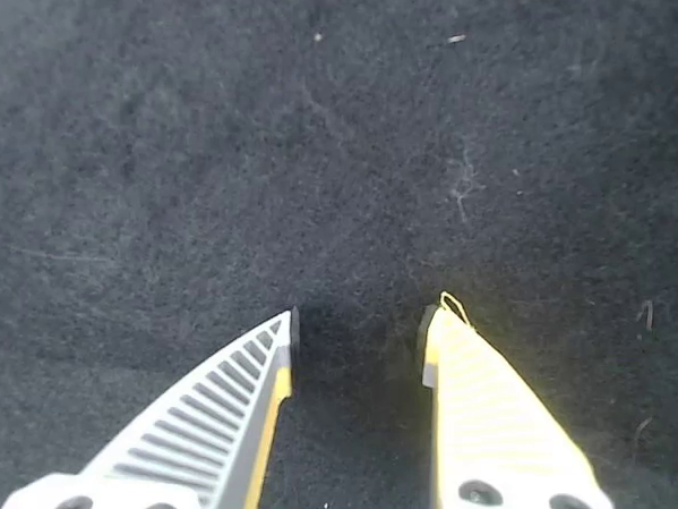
> Give the depth of the surface at (233, 363) relative to the camera. (in mm)
102
> Estimate the distance from the camera to the surface at (485, 405). (in mm)
91
> How do the surface at (465, 79) and the surface at (233, 494) compare, which is closer to the camera?
surface at (233, 494)
